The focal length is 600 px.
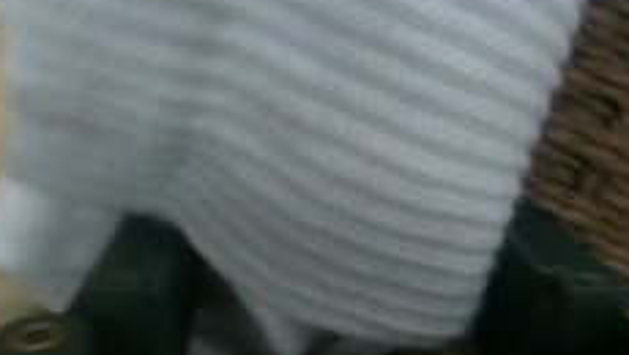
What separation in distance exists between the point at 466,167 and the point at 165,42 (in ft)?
0.12

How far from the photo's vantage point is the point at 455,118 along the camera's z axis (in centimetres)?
6.6

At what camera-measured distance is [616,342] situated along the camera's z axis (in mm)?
72

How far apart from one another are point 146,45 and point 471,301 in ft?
0.17

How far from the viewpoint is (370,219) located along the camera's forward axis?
0.07m

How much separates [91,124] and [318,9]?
30 millimetres

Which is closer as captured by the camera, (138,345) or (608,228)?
(138,345)

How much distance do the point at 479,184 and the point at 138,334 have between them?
0.141ft

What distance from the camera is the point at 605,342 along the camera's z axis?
2.85 inches

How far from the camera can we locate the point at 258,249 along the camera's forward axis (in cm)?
7.4

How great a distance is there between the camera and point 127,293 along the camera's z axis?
0.07 m

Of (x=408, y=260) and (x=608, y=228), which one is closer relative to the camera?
(x=408, y=260)

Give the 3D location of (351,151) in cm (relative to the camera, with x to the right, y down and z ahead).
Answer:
(0.4, -0.3, 6.6)

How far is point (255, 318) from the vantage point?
0.08 meters

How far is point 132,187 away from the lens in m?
0.07

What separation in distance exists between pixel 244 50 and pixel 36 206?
0.04 metres

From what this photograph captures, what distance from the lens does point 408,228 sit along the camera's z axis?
6.9cm

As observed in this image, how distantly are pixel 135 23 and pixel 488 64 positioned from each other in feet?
0.13

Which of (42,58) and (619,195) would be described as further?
(619,195)

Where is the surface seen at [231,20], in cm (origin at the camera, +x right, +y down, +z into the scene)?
(-0.9, -1.7, 6.4)

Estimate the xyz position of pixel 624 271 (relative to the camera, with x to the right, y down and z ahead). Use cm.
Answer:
(6.3, 1.9, 12.5)
